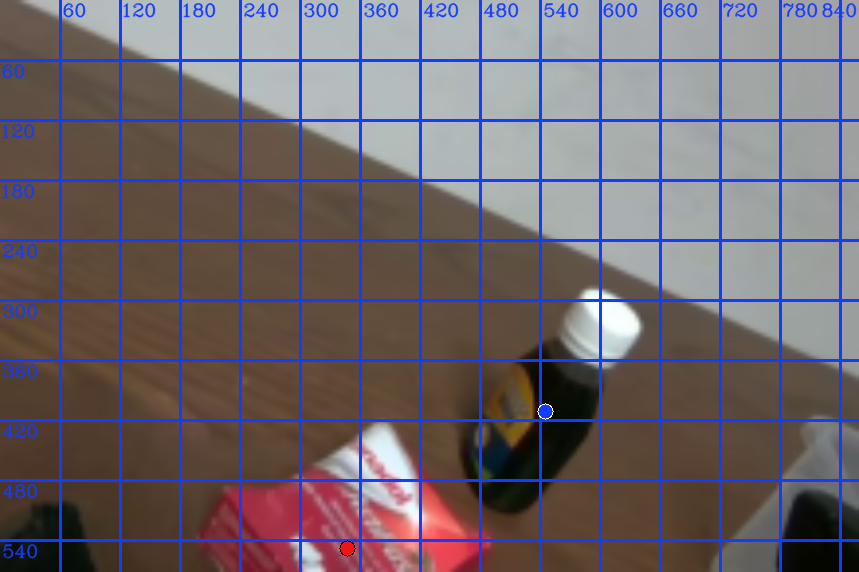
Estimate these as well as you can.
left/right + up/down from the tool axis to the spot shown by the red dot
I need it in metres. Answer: The move is 0.024 m to the left and 0.123 m down.
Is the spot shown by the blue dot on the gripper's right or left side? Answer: I'm going with right.
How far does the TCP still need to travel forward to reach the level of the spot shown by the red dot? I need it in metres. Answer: The spot shown by the red dot: 0.115 m.
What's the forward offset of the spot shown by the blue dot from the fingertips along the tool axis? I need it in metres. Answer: 0.191 m along the approach axis.
